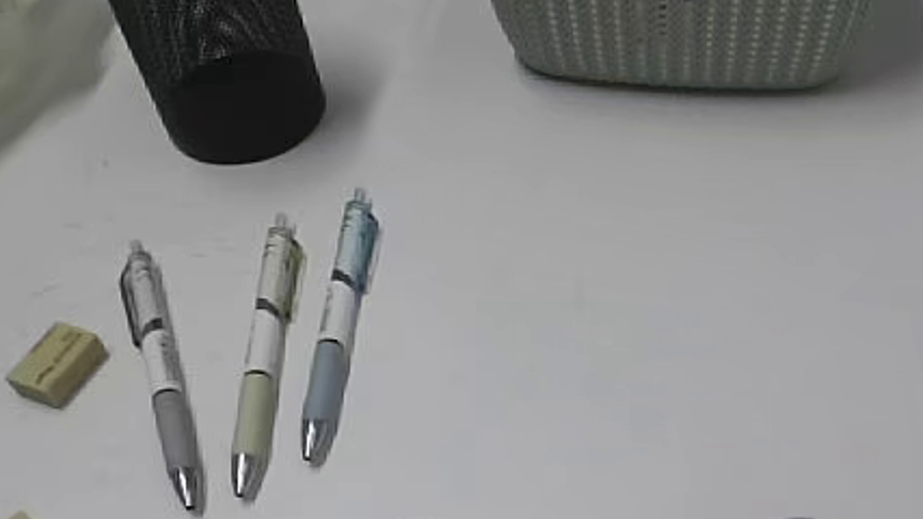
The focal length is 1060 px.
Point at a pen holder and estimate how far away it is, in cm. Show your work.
Pixel: (206, 31)
Edges: (129, 49), (296, 2)
Span in pixels = √((296 - 129)² + (49 - 2)²) = 173 px
Physical span ≈ 7.4 cm
Distance = focal length · physical span / span in pixels = 1060 · 7.4 / 173 = 45.3 cm
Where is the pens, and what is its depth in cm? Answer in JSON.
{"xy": [264, 344], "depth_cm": 43.2}
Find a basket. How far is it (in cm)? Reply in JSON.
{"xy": [679, 1], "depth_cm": 47.9}
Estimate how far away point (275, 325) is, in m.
0.438
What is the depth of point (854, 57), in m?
0.540
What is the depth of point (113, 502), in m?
0.394
